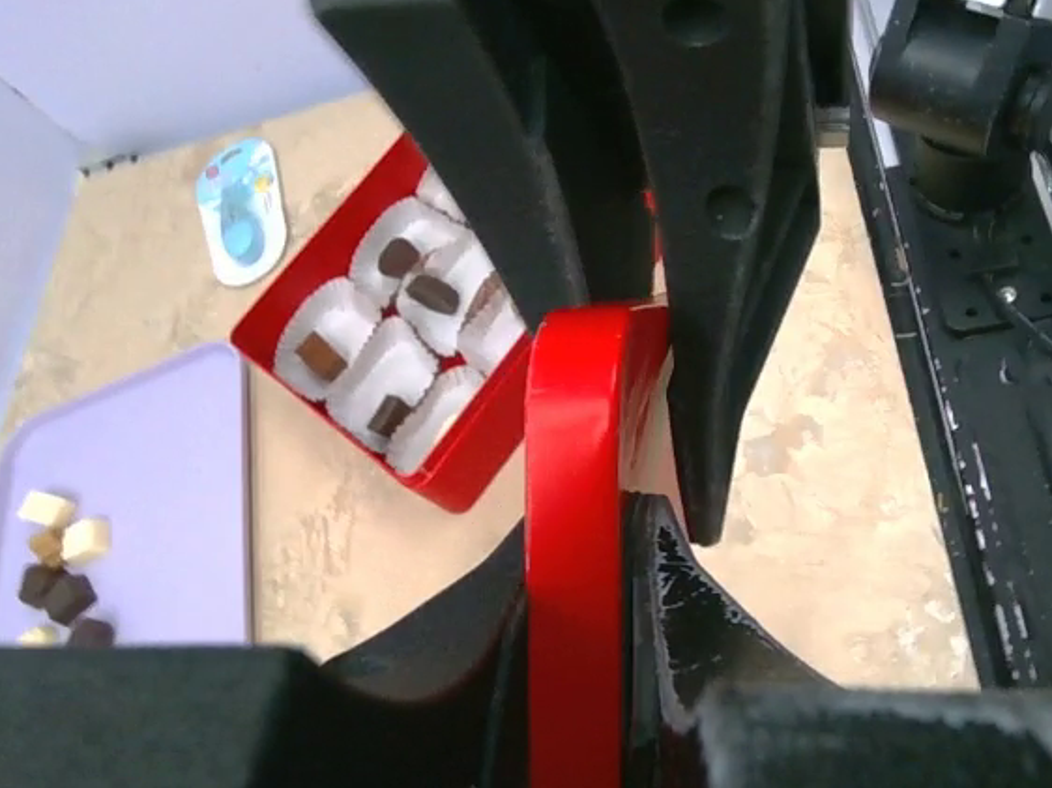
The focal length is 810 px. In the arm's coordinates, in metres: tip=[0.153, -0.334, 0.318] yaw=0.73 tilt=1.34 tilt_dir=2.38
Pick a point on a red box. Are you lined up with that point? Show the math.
Red box: pixel (452, 480)
Going straight down, the gripper lands at: (815, 700)
Gap right in the picture ~ -0.195 m
Gap up in the picture ~ 0.122 m
Picture right, in the arm's axes = (cos(yaw), sin(yaw)) = (cos(0.73), sin(0.73)) = (0.745, 0.667)
Picture up, in the arm's axes = (-sin(yaw), cos(yaw)) = (-0.667, 0.745)
Move = gap right * picture right + gap up * picture up = -0.195 * (0.745, 0.667) + 0.122 * (-0.667, 0.745) = (-0.227, -0.039) m
Goal = tip + move = (0.153, -0.334) + (-0.227, -0.039) = (-0.074, -0.373) m
Distance to move = sqrt((-0.227)**2 + (-0.039)**2) = 0.230 m
Lined up (within 0.02 m)? 0.230 >= 0.02, so no
